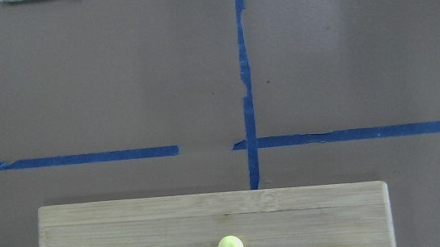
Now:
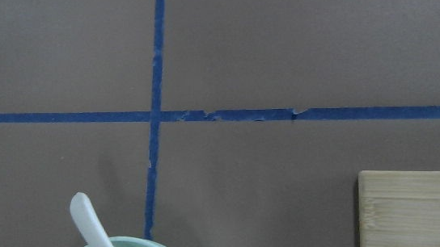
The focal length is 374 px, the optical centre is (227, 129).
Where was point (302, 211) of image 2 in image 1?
[12, 239]
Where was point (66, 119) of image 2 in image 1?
out of view
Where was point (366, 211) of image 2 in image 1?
[41, 236]
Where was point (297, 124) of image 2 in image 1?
[7, 173]
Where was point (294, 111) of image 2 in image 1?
[5, 163]
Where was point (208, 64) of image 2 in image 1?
out of view
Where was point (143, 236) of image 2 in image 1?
out of view
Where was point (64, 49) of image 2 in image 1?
out of view
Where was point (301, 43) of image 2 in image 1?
[9, 110]
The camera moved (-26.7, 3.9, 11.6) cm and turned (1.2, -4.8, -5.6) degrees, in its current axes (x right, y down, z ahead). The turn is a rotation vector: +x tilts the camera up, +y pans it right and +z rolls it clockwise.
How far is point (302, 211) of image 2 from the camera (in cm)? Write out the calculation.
Match in image 1: (12, 239)
Lens distortion: small
Corrected for the turn = (12, 239) rotated by (-1.2, 4.8, 5.6) degrees = (41, 223)
Disparity in x = 41 - 302 = -261 px
Pixels from centre = 41 - 227 = -186 px
Depth = (focal length * move right - pixels from centre * move ahead) / disparity = (374 * (-26.7) - (-186) * 11.6) / (-261) = (-9985.8 - (-2157.6)) / (-261) = -7828.2 / (-261) = 30.0 cm
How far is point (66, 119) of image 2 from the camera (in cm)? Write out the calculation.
Match in image 1: out of view, so can't triangulate
Depth by eye: about 37.5 cm
